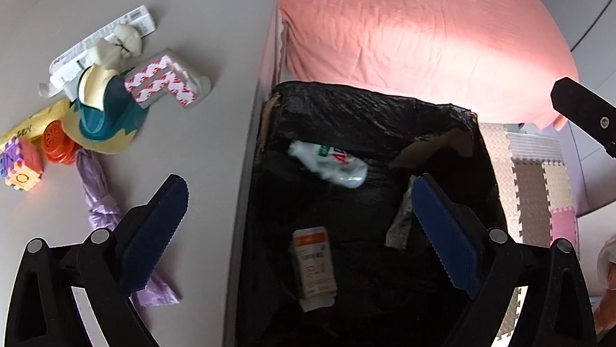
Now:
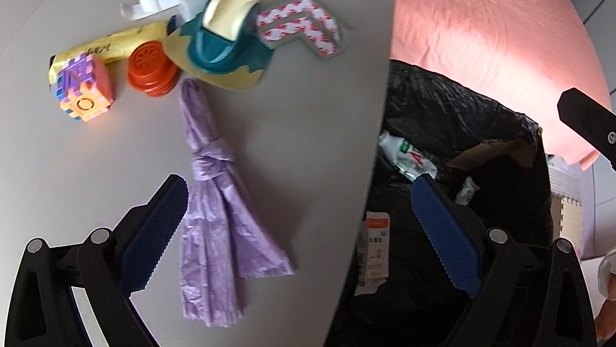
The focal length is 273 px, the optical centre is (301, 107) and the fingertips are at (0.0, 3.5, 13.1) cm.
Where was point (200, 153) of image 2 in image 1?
[92, 210]
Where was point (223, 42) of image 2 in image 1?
[99, 114]
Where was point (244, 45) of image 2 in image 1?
[119, 111]
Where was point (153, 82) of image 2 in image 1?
[61, 155]
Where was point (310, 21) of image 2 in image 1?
[174, 74]
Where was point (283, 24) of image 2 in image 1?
[150, 83]
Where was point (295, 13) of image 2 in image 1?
[160, 70]
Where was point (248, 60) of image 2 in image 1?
[125, 123]
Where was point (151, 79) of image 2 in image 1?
[59, 152]
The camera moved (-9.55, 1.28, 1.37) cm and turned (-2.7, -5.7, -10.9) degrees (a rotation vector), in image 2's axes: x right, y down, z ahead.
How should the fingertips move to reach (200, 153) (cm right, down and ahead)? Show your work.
Same point in image 1: (92, 210)
Lens distortion: too large to triangulate
Estimated depth: about 16.1 cm
Right of the camera: about -6.3 cm
Down from the camera: about 2.9 cm
Offset = (right, down, depth) - fingertips = (-6.3, 2.9, 16.1) - (0.0, 3.5, 13.1) = (-6.3, -0.6, 3.0) cm
Between the fingers? no
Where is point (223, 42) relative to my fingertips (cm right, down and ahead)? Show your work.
Same point in image 1: (99, 114)
Lens distortion: too large to triangulate
Estimated depth: about 18.9 cm
Right of the camera: about -5.6 cm
Down from the camera: about -4.7 cm
Offset = (right, down, depth) - fingertips = (-5.6, -4.7, 18.9) - (0.0, 3.5, 13.1) = (-5.6, -8.2, 5.8) cm
Between the fingers? no
